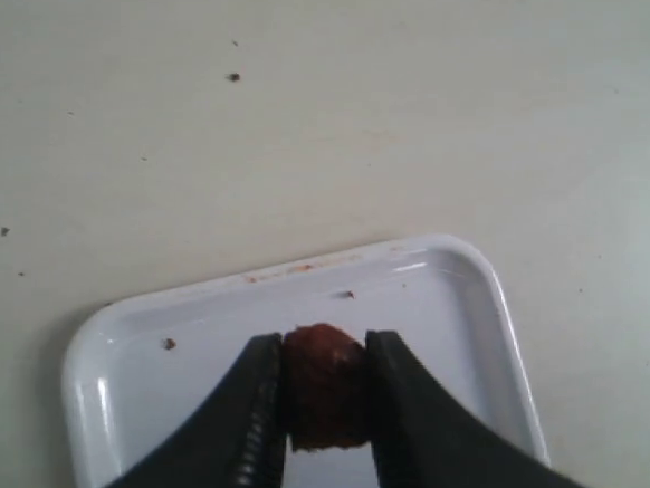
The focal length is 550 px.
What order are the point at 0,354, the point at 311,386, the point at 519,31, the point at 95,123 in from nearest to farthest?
the point at 311,386 → the point at 0,354 → the point at 95,123 → the point at 519,31

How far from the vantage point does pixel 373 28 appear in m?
0.282

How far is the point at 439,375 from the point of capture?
0.260 metres

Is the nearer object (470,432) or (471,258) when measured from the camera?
(470,432)

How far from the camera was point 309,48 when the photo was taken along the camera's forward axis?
10.81 inches

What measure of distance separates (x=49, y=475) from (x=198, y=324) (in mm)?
83

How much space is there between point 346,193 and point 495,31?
122 millimetres

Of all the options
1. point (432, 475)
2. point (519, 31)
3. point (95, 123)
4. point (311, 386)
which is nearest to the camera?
point (432, 475)

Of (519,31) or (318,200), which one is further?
(519,31)

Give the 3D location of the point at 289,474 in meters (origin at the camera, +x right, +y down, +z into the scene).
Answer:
(-0.015, 0.100, 0.243)

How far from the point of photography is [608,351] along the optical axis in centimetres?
27.6

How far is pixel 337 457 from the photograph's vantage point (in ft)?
0.809

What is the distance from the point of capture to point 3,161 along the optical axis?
0.244 metres

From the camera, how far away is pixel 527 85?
0.291 metres

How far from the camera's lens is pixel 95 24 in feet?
0.851

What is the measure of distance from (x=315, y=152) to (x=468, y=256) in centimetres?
8.8

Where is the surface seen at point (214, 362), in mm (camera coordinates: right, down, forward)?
(-49, 52, 244)

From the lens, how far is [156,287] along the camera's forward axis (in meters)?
0.246

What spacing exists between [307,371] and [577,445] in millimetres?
207

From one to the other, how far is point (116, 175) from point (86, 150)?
1.8cm

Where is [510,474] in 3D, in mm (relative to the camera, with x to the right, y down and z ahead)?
(22, 27, 67)

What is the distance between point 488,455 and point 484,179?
0.224m

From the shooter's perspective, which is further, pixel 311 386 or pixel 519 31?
pixel 519 31
